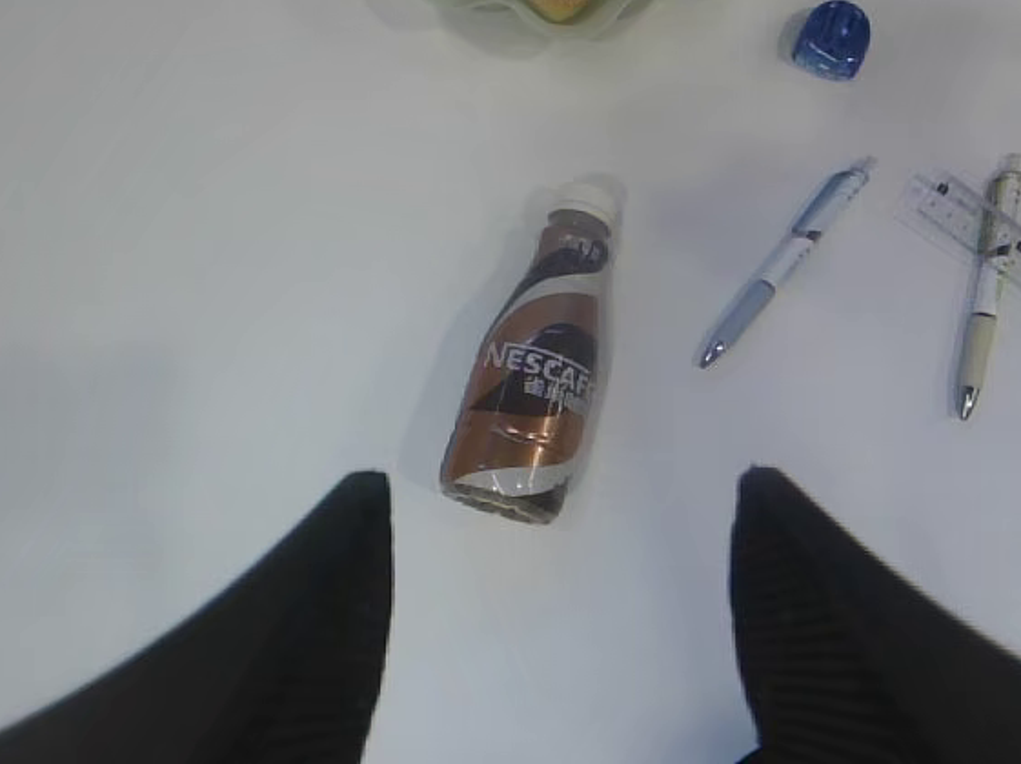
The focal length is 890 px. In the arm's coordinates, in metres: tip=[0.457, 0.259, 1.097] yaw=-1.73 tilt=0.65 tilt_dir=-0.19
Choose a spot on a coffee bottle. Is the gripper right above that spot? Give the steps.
Coffee bottle: at (535, 371)
Going straight down, the gripper lands at: (534, 549)
Gap right in the picture ≈ -0.001 m
Gap up in the picture ≈ 0.075 m
Picture right, in the arm's axes = (cos(yaw), sin(yaw)) = (cos(-1.73), sin(-1.73)) = (-0.159, -0.987)
Picture up, in the arm's axes = (-sin(yaw), cos(yaw)) = (0.987, -0.159)
Move = gap right · picture right + gap up · picture up = -0.001 · (-0.159, -0.987) + 0.075 · (0.987, -0.159) = (0.074, -0.011) m
Goal = tip + move = (0.457, 0.259) + (0.074, -0.011) = (0.531, 0.248) m
Distance to move = √(0.074² + (-0.011)²) = 0.075 m
Lined up (within 0.02 m)? 0.075 ≥ 0.02, so no
